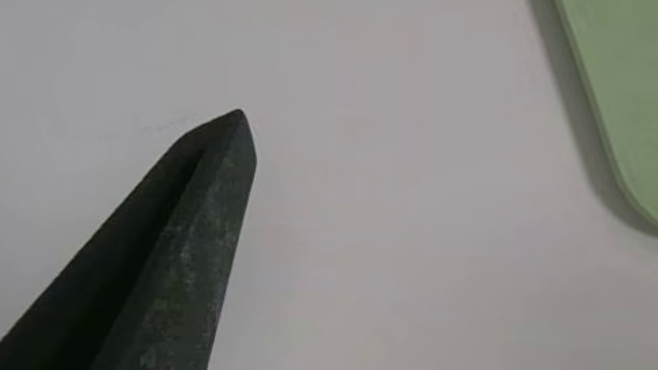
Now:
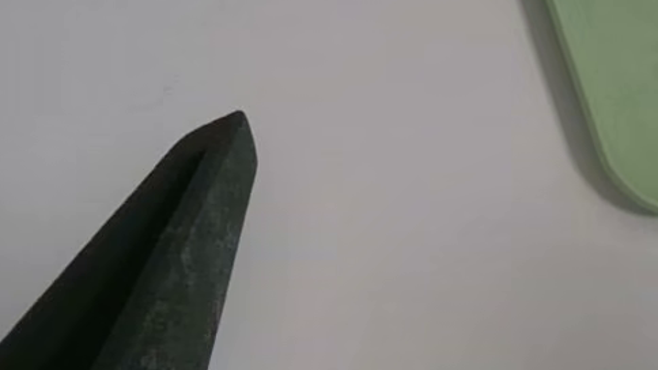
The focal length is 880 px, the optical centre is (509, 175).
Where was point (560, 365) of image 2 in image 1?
out of view
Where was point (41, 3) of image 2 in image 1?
[58, 24]
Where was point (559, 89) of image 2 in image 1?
[574, 108]
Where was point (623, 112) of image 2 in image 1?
[638, 132]
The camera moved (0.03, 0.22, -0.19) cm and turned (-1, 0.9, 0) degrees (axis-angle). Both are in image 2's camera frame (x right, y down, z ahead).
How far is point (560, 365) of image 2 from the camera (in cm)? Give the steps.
Match in image 1: out of view, so can't triangulate
Depth ≈ 31.3 cm
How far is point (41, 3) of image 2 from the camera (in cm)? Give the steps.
Match in image 1: (58, 24)
Lens distortion: small
Corrected for the turn = (58, 24) rotated by (1, -0.9, 0) degrees = (39, 7)
Parallax in y = 7 - 3 = 4 px, too small to triangulate
Depth ≈ 30.7 cm
